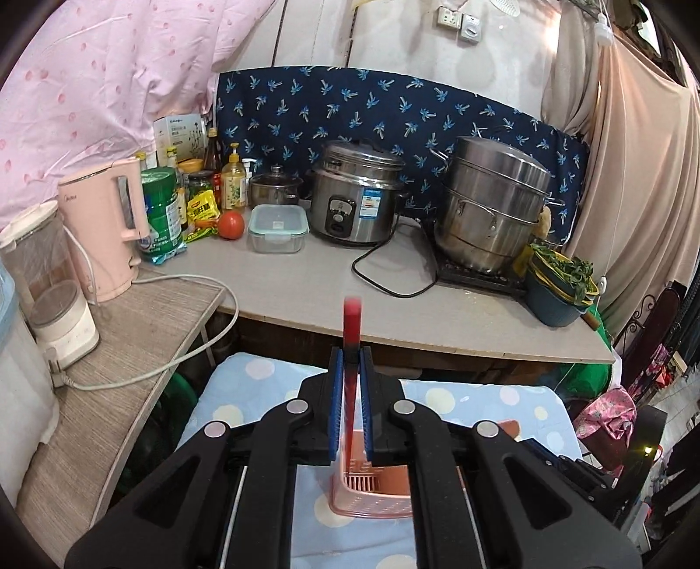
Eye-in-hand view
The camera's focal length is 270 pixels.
Question: What is the distance between the camera and point (511,78)?
Answer: 68 centimetres

Question: Hey, which is nearer the camera, point (453,311) or point (512,373)?
Answer: Point (453,311)

Question: Depth reading at point (298,239)?
Answer: 63 centimetres

